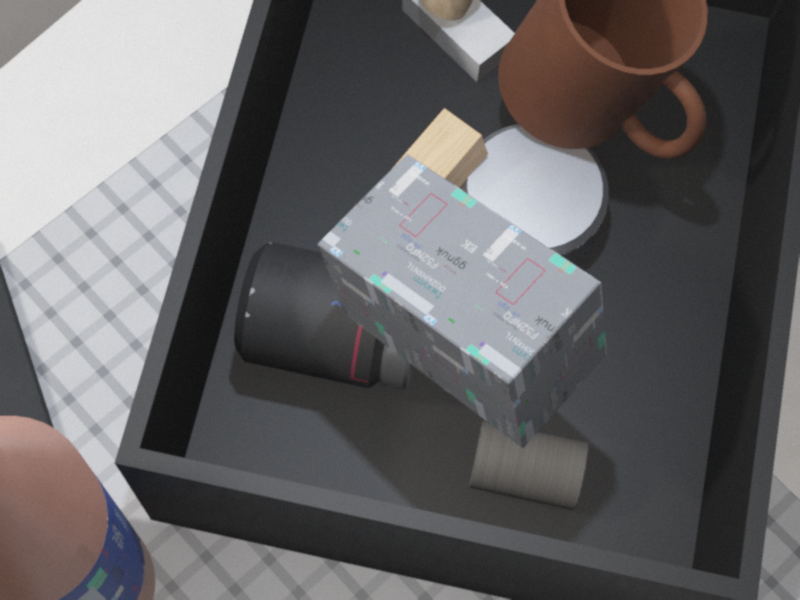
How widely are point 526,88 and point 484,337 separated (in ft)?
0.648

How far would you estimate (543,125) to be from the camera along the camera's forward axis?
2.596ft

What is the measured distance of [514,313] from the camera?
639 mm

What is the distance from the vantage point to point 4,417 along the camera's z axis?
0.588 m

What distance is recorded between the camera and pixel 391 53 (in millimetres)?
872

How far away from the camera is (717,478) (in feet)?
2.434

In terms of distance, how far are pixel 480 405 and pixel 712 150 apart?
10.52 inches

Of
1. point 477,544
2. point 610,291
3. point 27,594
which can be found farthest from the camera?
point 610,291

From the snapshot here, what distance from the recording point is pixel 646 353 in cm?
80.4

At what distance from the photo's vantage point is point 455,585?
751 mm

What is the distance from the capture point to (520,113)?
0.798 metres

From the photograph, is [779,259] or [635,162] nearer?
[779,259]

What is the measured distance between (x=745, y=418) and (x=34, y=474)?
1.146ft

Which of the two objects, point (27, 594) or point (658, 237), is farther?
point (658, 237)

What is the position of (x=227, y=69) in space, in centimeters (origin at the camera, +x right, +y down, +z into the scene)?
(-10.6, -14.2, 86.9)

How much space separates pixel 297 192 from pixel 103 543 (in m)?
0.290

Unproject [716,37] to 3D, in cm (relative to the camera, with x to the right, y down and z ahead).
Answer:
(19.7, -16.4, 88.2)

